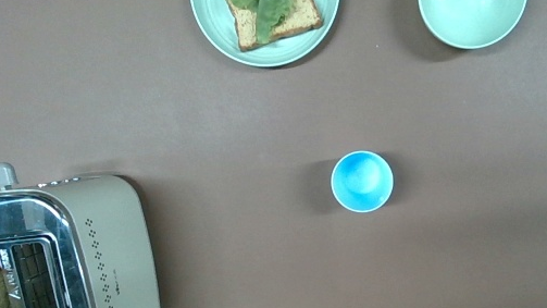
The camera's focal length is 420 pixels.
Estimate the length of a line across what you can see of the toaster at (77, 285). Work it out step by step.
Physical size: about 18.3 cm
Endpoints: (5, 285), (157, 285)
Size in pixels = 157 - 5 = 152 px
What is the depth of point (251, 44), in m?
0.560
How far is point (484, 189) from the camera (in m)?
0.610
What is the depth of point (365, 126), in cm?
59.9
